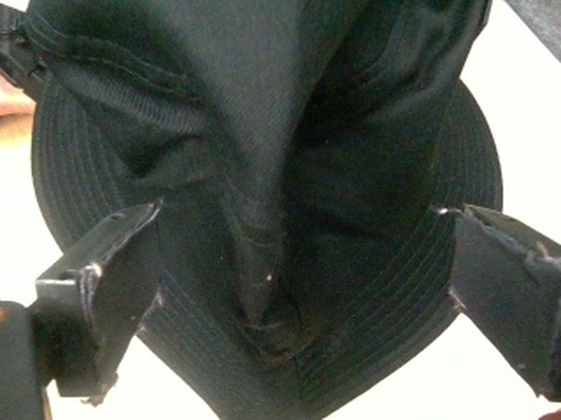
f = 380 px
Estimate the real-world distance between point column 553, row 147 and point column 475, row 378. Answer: 0.248 metres
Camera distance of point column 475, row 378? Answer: 0.331 metres
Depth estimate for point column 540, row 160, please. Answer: 0.395 metres
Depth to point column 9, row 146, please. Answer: 0.364 metres
